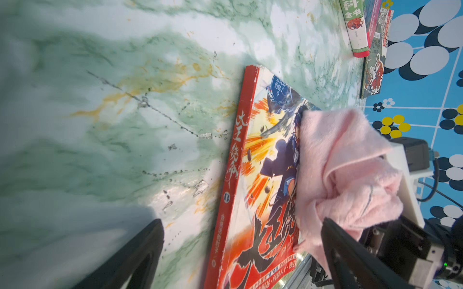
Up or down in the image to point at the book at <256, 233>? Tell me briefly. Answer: Down, in its own frame.
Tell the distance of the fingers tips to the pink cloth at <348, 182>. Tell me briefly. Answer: Something like 5.0 inches.
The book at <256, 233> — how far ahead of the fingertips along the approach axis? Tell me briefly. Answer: Still 1.2 inches.
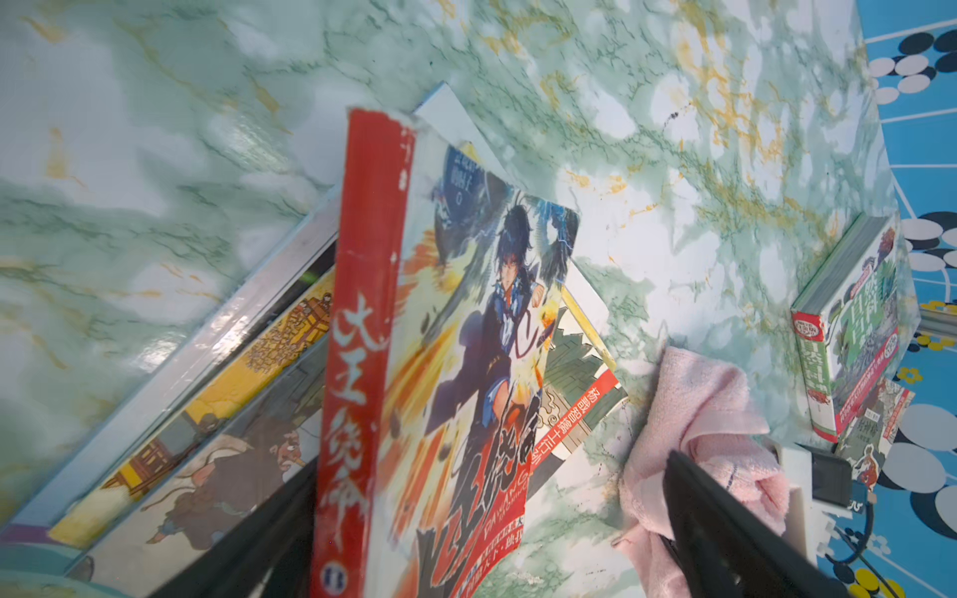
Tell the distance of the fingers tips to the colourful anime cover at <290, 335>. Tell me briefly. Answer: Something like 4.7 inches.
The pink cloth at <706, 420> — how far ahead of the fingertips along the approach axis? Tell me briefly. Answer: Still 5.2 inches.
